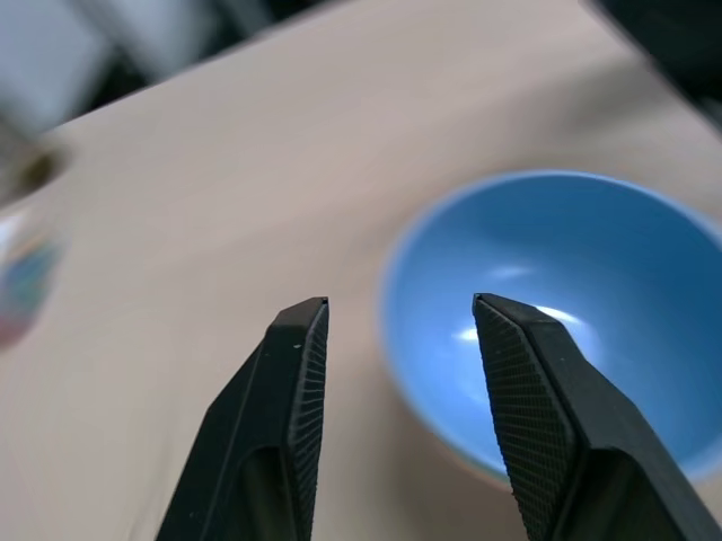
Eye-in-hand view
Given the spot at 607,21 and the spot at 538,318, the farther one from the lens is the spot at 607,21.
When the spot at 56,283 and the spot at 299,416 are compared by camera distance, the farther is the spot at 56,283.
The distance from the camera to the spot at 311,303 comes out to 9.6 centimeters.
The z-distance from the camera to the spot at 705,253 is 16.9 centimeters.
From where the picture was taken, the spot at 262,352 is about 7.4 centimeters away.
